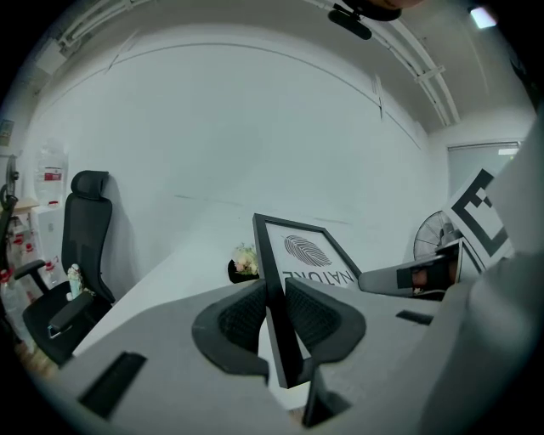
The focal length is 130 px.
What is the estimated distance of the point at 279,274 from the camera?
0.410ft

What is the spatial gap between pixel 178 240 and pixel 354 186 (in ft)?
3.608

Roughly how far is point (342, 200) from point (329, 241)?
0.671m

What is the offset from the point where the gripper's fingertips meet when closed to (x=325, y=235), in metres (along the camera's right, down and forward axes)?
(0.081, -0.020, 0.096)

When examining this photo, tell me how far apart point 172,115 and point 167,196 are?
1.478 feet

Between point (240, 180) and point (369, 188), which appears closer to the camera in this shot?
point (240, 180)

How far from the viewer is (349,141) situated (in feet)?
2.348

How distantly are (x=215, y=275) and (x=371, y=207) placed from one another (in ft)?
3.543

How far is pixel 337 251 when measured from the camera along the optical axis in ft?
0.590

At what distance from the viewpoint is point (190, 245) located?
0.582 m

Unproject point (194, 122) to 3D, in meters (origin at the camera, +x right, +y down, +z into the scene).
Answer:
(-0.405, -0.481, 0.513)

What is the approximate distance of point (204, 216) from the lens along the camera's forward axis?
1.919 feet

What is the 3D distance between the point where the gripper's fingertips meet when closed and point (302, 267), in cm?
4.2

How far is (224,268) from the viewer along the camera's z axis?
575 mm

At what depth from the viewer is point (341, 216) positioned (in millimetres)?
761

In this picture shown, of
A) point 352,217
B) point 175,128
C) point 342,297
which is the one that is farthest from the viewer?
point 352,217

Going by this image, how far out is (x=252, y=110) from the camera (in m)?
0.568

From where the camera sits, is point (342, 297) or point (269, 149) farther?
point (269, 149)

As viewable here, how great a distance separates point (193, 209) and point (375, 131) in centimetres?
139.6

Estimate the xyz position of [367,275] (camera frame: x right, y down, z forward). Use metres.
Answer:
(0.112, 0.071, 0.124)

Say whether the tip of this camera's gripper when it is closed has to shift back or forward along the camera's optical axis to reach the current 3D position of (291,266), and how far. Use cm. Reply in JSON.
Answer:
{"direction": "forward", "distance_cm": 3.0}

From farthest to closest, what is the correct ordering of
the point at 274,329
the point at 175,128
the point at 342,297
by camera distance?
the point at 175,128
the point at 274,329
the point at 342,297

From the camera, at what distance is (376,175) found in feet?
2.636

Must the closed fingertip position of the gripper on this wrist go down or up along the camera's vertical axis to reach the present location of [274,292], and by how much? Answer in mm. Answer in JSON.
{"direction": "down", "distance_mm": 18}

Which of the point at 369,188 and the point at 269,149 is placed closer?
the point at 269,149

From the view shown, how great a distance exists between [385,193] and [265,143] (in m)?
1.006

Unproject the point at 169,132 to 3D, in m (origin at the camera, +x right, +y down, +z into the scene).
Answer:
(-0.538, -0.433, 0.490)
